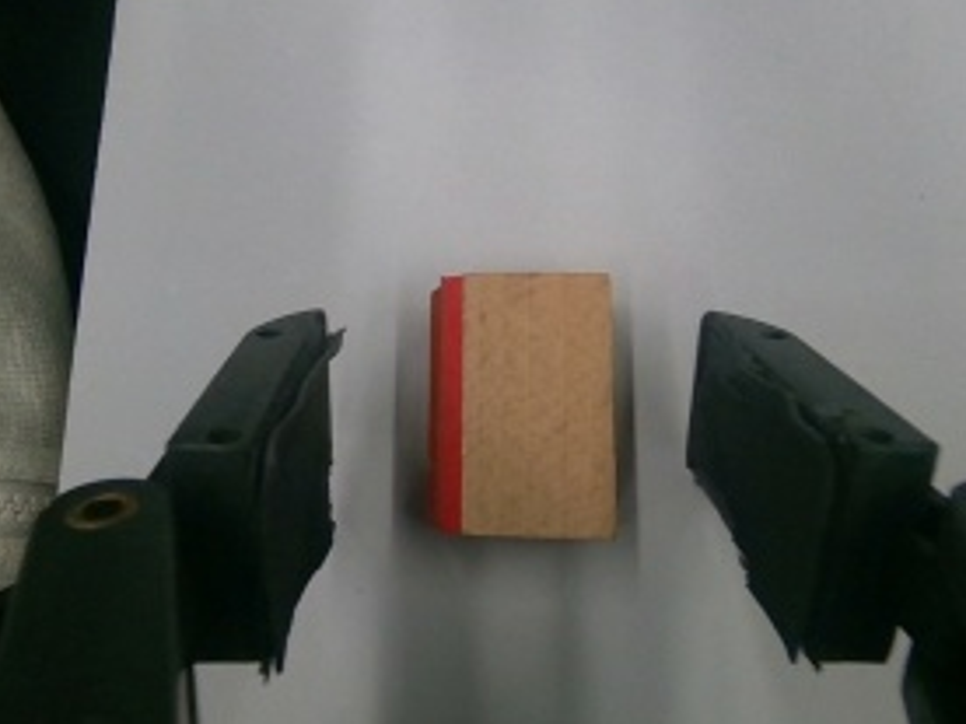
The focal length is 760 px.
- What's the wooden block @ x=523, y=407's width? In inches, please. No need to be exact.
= 1
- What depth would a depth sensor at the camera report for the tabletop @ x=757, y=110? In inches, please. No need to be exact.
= 5
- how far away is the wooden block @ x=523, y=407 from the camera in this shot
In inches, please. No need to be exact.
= 4
